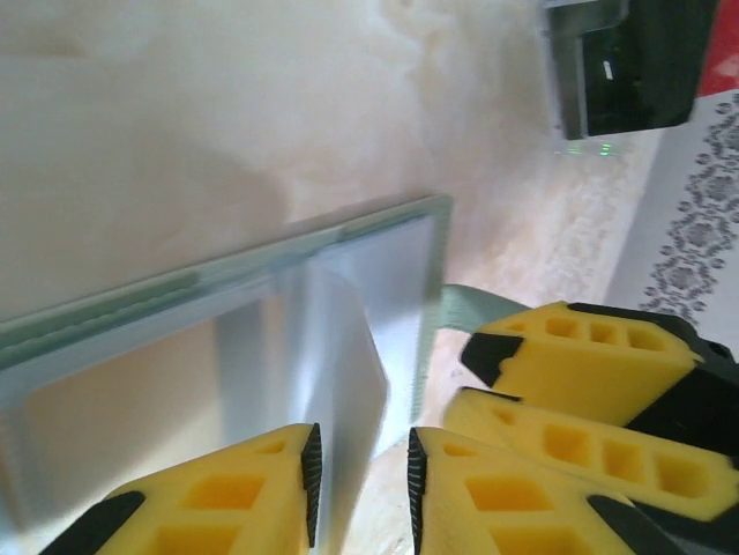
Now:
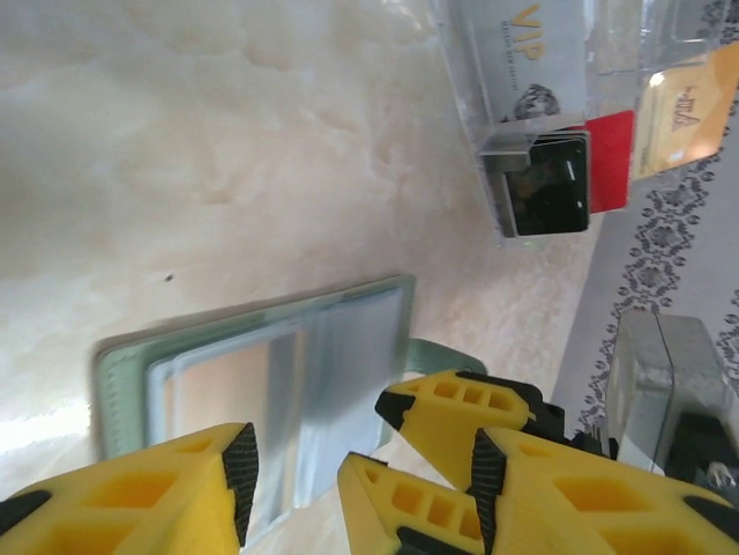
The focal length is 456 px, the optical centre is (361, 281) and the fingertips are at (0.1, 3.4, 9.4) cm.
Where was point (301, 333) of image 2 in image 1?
[273, 297]
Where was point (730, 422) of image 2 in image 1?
out of view
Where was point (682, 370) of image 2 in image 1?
out of view
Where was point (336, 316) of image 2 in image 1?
[331, 260]
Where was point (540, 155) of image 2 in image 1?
[640, 1]
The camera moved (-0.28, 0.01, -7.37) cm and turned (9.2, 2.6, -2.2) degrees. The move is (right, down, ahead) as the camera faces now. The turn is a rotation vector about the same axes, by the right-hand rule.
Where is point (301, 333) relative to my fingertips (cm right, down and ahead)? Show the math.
In image 1: (273, 297)
Lens distortion: small
Without the rotation = (273, 297) rotated by (-9.2, -2.6, 2.2) degrees = (247, 368)
Disparity in x = 247 - 301 = -54 px
Pixels from centre = 247 - 361 = -114 px
Depth = (focal length × move right - pixels from centre × move ahead) / disparity = (456 × (-0.28) - (-114) × (-7.37)) / (-54) = (-127.68 - 840.18) / (-54) = -967.86 / (-54) = 17.9 cm
Right of the camera = (x - centre x) × depth / focal length = (301 - 361) × 17.9 / 456 = -2.4 cm
Down from the camera = (y - centre y) × depth / focal length = (333 - 281) × 17.9 / 456 = 2.0 cm
From the fingertips = (right, down, depth) - fingertips = (-2.4, 2.0, 17.9) - (0.1, 3.4, 9.4) = (-2.5, -1.4, 8.5) cm
Is that point where the fingertips would close? no
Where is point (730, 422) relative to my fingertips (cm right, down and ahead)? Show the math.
In image 1: out of view, so can't triangulate
Depth by eye ≈ 11.0 cm
Right of the camera = (x - centre x) × depth / focal length = (730 - 361) × 11.0 / 456 = 8.9 cm
Down from the camera = (y - centre y) × depth / focal length = (422 - 281) × 11.0 / 456 = 3.4 cm
From the fingertips = (right, down, depth) - fingertips = (8.9, 3.4, 11.0) - (0.1, 3.4, 9.4) = (8.8, 0.0, 1.6) cm
Is that point where the fingertips would close? no
